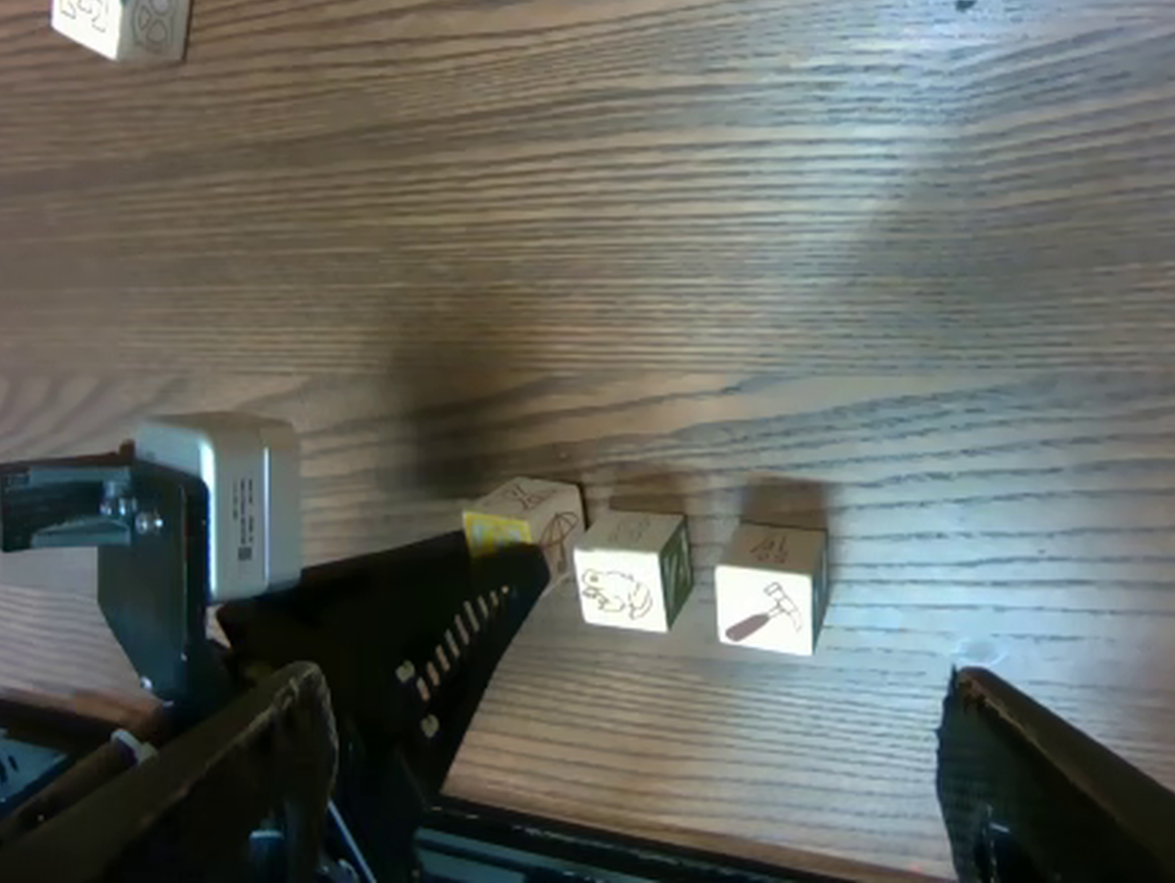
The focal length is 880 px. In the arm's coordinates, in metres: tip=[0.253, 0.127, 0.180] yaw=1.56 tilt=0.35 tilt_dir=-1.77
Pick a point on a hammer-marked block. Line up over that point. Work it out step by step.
Hammer-marked block: at (775, 594)
Where the gripper would land: (850, 296)
Gap right in the image: about -0.011 m
Gap up in the image: about -0.087 m
Image right, in the arm's axes = (cos(yaw), sin(yaw)) = (cos(1.56), sin(1.56)) = (0.011, 1.000)
Image up, in the arm's axes = (-sin(yaw), cos(yaw)) = (-1.000, 0.011)
Move = gap right * image right + gap up * image up = -0.011 * (0.011, 1.000) + (-0.087) * (-1.000, 0.011) = (0.087, -0.012) m
New position = tip + move = (0.253, 0.127) + (0.087, -0.012) = (0.340, 0.115) m
Length of the move = sqrt(0.087^2 + (-0.012)^2) = 0.088 m
Lined up to begin with (within 0.02 m)? 0.088 >= 0.02, so no
